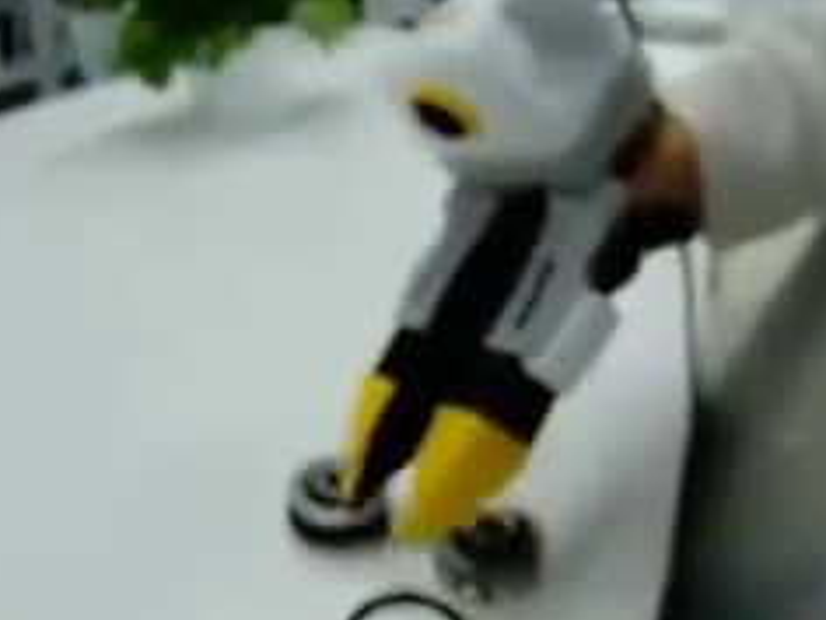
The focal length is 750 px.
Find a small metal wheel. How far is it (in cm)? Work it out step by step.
Location: (495, 555)
Opposite edges: (440, 572), (540, 539)
Size in pixels = √((540 - 440)² + (572 - 539)²) = 105 px
Real size ≈ 3.8 cm
Distance = focal length · real size / size in pixels = 750 · 3.8 / 105 = 27.1 cm
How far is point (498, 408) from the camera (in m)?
0.23
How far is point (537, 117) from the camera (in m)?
0.21
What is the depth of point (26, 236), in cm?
58.8
